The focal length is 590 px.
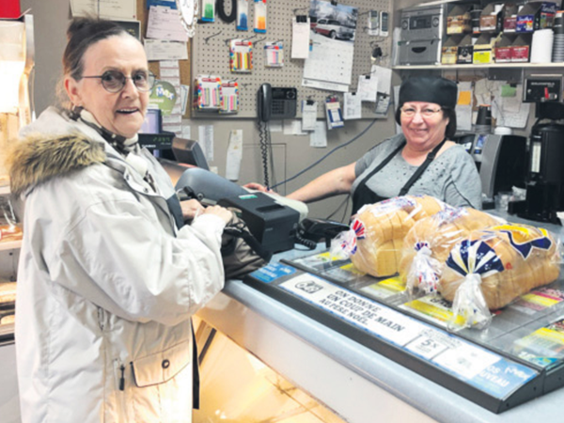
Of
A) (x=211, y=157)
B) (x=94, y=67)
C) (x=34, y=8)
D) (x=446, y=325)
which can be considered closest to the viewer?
(x=446, y=325)

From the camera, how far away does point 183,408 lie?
1762 millimetres

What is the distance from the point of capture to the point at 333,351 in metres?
1.32

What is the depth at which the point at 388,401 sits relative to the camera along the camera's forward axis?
1.20 meters

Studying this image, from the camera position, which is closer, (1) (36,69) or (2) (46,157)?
(2) (46,157)

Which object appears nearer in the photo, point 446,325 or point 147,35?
point 446,325

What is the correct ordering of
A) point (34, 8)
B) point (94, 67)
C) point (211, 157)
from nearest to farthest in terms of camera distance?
point (94, 67) → point (34, 8) → point (211, 157)

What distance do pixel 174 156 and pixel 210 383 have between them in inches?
45.1

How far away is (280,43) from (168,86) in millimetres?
896

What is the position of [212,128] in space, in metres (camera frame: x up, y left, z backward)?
(0.56, 0.46, -4.00)

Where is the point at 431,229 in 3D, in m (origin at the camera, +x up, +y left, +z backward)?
(-0.05, -0.39, -1.50)

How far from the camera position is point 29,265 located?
59.2 inches

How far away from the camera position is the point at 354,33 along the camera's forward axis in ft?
14.8

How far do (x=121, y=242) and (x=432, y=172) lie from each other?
168cm

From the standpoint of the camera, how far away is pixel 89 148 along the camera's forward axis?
56.4 inches

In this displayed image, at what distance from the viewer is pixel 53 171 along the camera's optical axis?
4.56ft

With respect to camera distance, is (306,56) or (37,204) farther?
(306,56)

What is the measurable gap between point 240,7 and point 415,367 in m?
3.26

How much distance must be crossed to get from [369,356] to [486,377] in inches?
9.9

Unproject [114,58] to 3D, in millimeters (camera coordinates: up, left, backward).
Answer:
(398, 436, -1568)

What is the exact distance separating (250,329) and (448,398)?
2.42 ft

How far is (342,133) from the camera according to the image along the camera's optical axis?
4.64 m

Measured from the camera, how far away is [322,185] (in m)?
3.07
